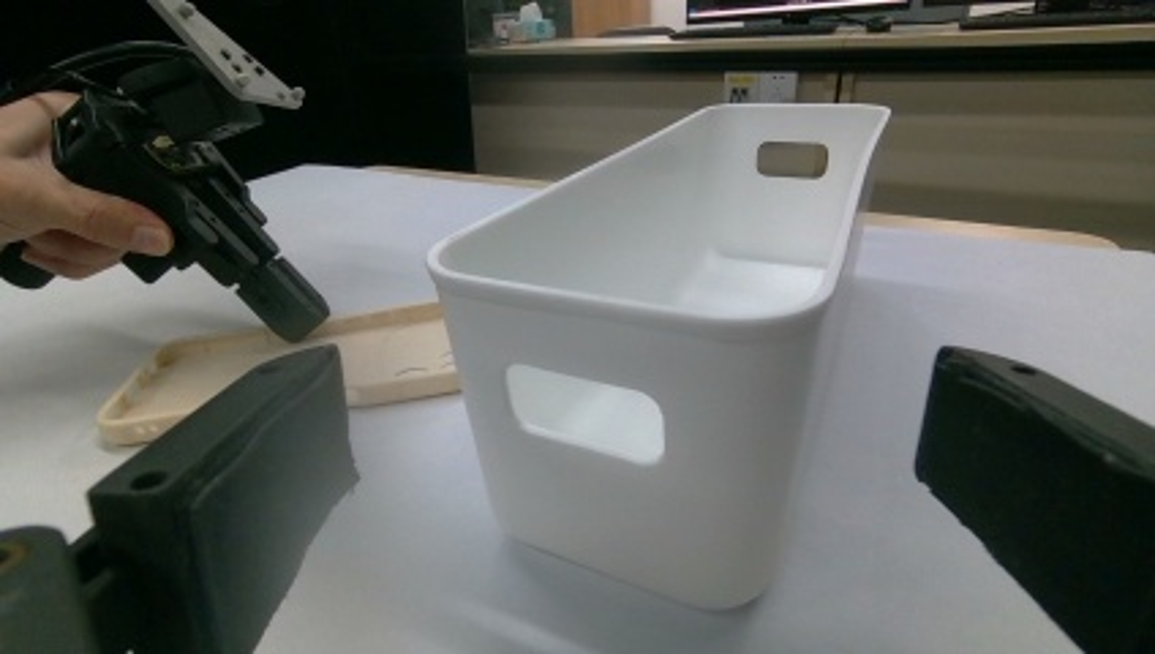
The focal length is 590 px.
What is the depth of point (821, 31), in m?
1.457
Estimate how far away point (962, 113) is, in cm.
127.2
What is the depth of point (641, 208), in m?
0.270
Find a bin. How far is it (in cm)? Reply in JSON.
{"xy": [682, 339], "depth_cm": 11.5}
